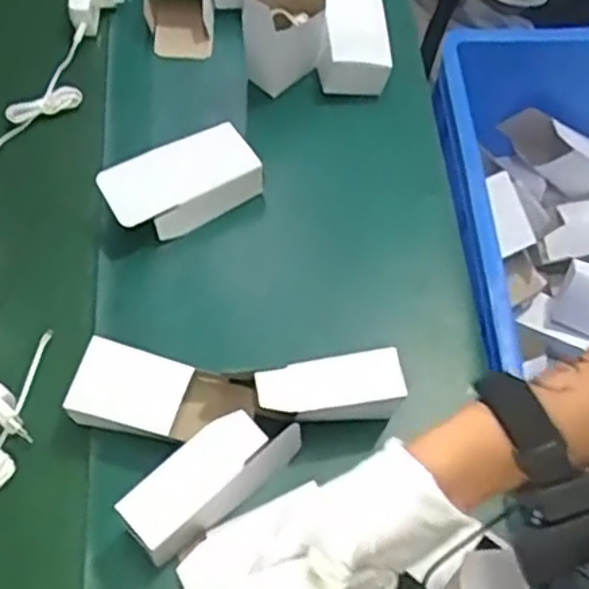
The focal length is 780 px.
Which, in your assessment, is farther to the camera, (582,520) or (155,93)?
(155,93)

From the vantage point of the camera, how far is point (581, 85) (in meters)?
0.927

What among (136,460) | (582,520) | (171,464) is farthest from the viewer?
(136,460)

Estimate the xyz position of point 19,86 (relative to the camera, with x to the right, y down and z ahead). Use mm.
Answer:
(-295, -223, 842)

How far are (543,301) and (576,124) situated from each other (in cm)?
23.2

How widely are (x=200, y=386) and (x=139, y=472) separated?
8.7 centimetres

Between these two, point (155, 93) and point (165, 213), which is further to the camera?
point (155, 93)

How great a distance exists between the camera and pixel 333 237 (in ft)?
3.027

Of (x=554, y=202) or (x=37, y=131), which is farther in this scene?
(x=554, y=202)

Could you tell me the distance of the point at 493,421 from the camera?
395mm

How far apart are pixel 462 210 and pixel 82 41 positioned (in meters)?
0.455

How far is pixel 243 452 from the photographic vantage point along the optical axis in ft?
1.935

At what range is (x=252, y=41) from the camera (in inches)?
31.47

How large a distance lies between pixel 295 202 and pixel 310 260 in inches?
3.06

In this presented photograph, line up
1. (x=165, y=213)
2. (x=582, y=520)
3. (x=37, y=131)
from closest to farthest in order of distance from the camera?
1. (x=582, y=520)
2. (x=165, y=213)
3. (x=37, y=131)

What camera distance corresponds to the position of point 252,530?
1.828 ft

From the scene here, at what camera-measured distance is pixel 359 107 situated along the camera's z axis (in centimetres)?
83.8

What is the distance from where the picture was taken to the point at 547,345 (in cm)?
93.1

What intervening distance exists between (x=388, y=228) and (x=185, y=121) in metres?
0.255

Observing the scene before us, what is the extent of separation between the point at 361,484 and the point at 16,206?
1.601ft

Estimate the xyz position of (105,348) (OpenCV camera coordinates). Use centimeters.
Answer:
(-15.5, 4.4, 64.1)

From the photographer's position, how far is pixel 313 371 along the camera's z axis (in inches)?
24.40

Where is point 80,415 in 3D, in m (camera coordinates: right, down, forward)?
(-0.171, 0.097, 0.623)
